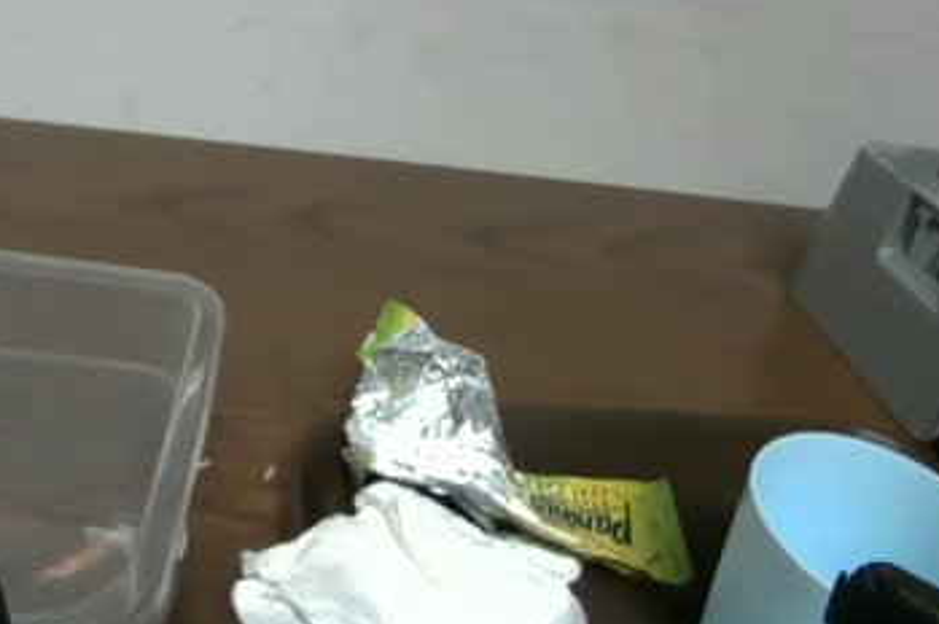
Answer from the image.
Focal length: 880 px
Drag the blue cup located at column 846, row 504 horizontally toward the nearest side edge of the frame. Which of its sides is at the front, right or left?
Right
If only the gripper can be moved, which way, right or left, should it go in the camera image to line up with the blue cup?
Right
